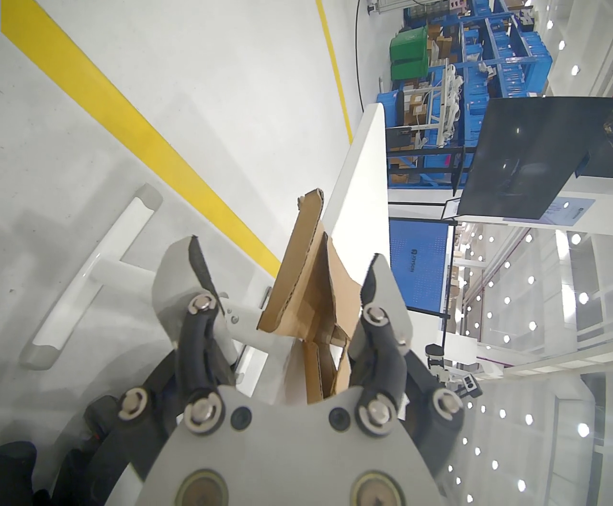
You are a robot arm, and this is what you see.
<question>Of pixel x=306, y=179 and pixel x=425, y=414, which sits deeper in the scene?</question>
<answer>Pixel x=306, y=179.</answer>
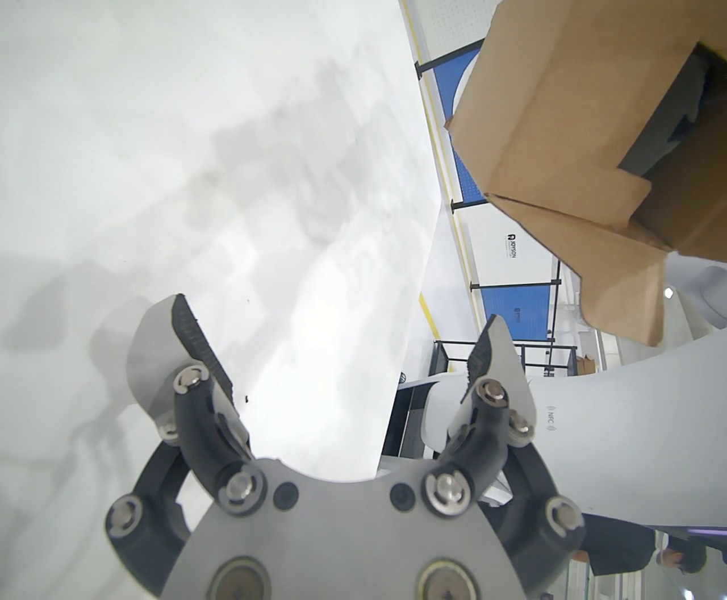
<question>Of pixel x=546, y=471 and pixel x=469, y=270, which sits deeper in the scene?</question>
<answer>Pixel x=469, y=270.</answer>
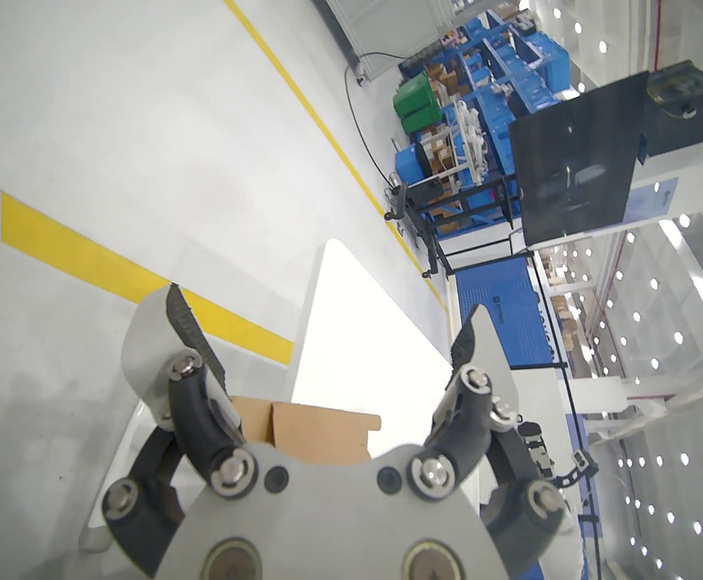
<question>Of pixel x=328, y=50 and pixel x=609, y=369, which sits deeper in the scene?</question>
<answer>Pixel x=609, y=369.</answer>
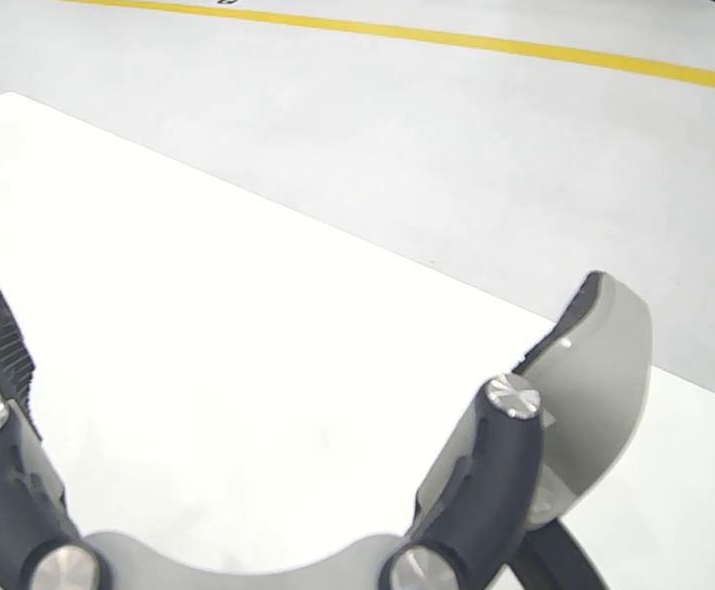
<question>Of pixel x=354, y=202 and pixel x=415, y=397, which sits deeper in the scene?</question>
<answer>Pixel x=354, y=202.</answer>
